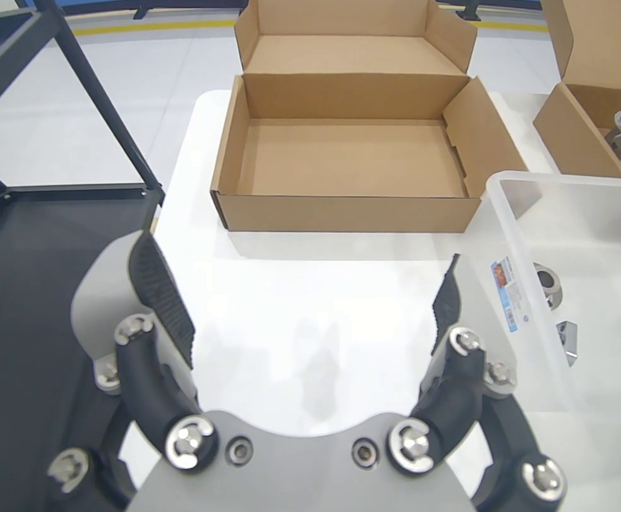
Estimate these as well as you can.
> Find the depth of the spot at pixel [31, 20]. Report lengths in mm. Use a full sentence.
The camera is separated from the spot at pixel [31, 20] by 281 mm.
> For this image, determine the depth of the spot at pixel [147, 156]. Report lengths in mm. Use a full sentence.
Seen from the camera, the spot at pixel [147, 156] lies at a depth of 1019 mm.
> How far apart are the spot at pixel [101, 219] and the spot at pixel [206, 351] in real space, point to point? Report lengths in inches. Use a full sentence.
The straight-line distance between the spot at pixel [101, 219] and the spot at pixel [206, 351] is 18.3 in.
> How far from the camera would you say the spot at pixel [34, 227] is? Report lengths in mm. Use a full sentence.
The distance from the camera to the spot at pixel [34, 227] is 545 mm.
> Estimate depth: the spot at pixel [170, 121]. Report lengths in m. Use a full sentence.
The depth of the spot at pixel [170, 121] is 1.104 m.
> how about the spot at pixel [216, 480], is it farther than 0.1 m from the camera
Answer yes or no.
no
